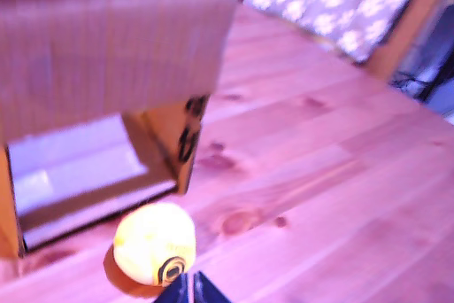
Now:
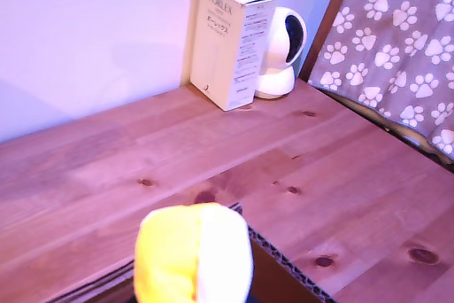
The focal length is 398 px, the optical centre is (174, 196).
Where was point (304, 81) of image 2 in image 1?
[241, 3]
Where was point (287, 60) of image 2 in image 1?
out of view
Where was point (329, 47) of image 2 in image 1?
out of view
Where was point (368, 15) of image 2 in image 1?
out of view
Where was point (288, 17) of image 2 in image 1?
out of view
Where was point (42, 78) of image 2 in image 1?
out of view
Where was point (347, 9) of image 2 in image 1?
out of view
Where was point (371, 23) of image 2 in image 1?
out of view
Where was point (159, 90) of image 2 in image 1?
out of view
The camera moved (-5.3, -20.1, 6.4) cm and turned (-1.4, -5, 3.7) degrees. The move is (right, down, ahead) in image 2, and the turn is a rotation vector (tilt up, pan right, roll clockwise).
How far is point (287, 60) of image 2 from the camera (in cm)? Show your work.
Match in image 1: out of view, so can't triangulate
Estimated depth ≈ 57.6 cm
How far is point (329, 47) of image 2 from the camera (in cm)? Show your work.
Match in image 1: out of view, so can't triangulate
Estimated depth ≈ 61.8 cm
